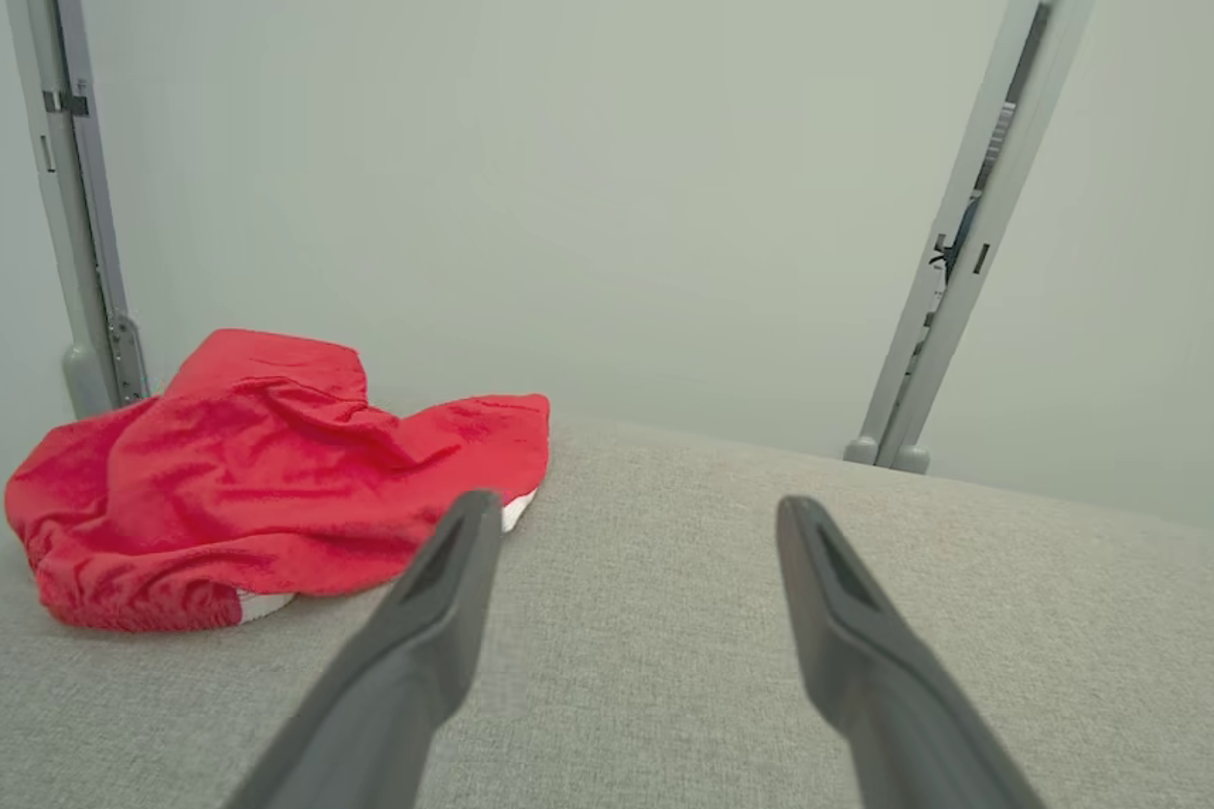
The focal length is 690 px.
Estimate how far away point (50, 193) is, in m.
0.685
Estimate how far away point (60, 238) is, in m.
0.710
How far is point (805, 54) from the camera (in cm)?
70.4
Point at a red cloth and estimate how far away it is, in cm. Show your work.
Pixel: (249, 482)
Edge pixels: (16, 534), (523, 396)
Apparent size = sqrt((523 - 16)^2 + (534 - 396)^2) = 525 px
Physical size: about 26.8 cm
Distance = focal length * physical size / apparent size = 690 * 26.8 / 525 = 35.2 cm
